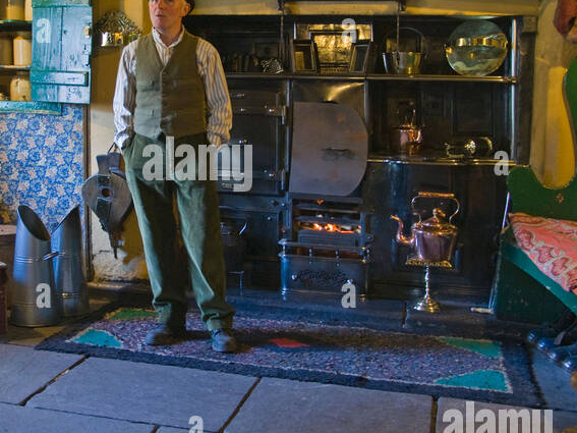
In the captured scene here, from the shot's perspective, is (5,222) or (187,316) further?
(5,222)

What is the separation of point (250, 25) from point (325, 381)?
296 centimetres

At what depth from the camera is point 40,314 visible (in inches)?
186

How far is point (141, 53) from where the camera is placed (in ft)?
14.6

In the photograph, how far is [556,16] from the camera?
533 cm

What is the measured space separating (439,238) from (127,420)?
2.47 m

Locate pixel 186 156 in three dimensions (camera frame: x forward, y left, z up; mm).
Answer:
(4415, 599, 351)

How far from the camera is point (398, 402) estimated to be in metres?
3.70

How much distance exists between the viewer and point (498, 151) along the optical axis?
5.55 metres

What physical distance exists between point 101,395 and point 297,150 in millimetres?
2473

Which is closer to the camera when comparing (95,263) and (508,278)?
(508,278)

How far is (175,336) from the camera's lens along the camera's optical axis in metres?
4.54

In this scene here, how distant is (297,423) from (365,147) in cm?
246

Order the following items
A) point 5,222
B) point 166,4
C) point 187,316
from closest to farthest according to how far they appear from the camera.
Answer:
point 166,4, point 187,316, point 5,222

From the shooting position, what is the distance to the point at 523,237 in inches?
179

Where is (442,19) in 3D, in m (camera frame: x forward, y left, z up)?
(5.59, -1.07, 1.40)

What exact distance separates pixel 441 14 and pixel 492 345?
90.3 inches

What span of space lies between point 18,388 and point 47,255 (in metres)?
1.33

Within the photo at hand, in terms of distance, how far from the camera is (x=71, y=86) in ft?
18.6

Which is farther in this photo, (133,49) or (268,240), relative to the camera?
(268,240)

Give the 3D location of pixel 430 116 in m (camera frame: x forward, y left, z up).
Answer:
(5.75, -1.02, 0.73)

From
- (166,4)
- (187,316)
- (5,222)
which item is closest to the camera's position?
(166,4)

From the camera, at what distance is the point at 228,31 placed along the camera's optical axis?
584cm
